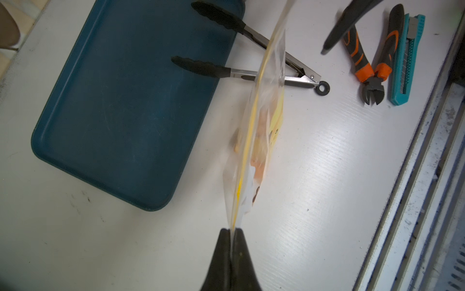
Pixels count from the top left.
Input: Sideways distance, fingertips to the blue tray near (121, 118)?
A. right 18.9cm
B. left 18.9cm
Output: B.
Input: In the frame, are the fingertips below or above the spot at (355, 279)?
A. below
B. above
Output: B.
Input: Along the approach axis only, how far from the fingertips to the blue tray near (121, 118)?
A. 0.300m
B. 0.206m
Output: B.
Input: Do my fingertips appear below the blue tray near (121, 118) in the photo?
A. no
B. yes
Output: B.
